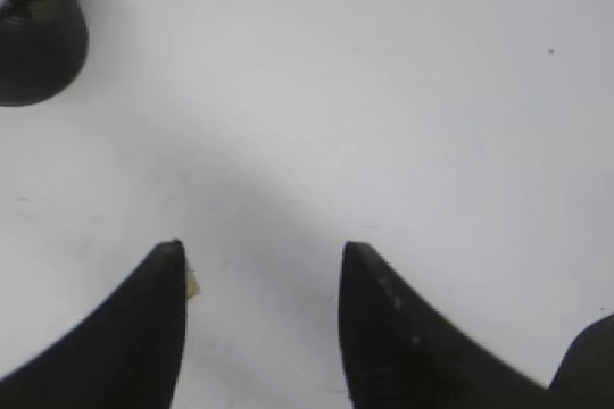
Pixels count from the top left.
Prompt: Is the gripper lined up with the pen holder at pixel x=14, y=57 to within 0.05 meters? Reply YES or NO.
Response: NO.

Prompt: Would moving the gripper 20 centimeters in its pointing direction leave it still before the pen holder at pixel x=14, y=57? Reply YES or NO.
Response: NO.

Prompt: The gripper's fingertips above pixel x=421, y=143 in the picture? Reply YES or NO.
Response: NO.

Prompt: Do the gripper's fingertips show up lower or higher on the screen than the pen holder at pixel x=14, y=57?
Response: Lower.

